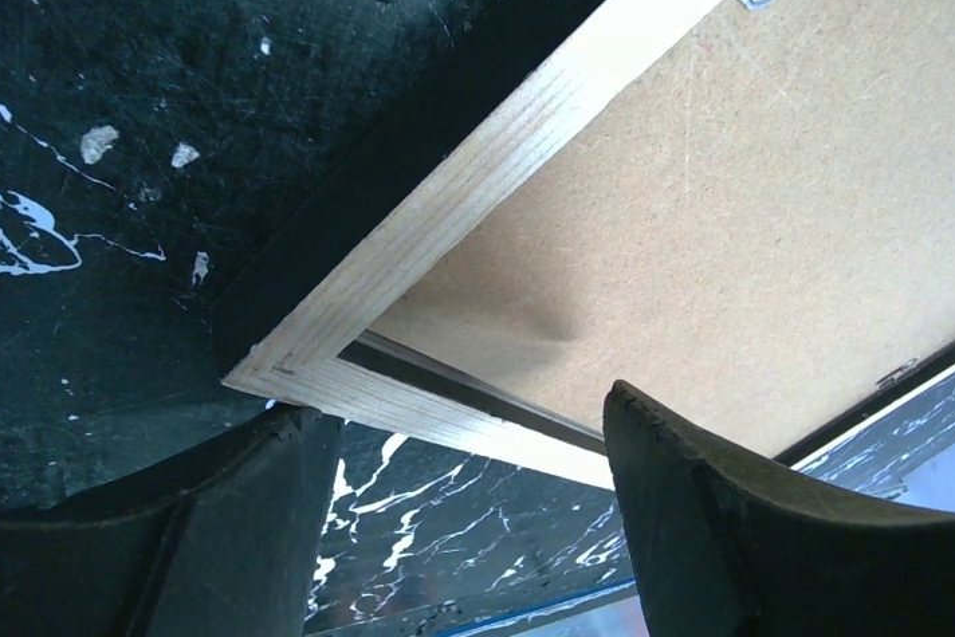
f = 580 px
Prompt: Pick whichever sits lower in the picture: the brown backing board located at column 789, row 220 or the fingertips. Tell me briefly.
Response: In the picture, the fingertips appear lower than the brown backing board located at column 789, row 220.

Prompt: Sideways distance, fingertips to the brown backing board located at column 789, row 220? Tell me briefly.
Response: Just about 88 mm to the right.

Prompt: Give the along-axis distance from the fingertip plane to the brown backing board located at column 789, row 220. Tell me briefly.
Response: Roughly 41 mm.

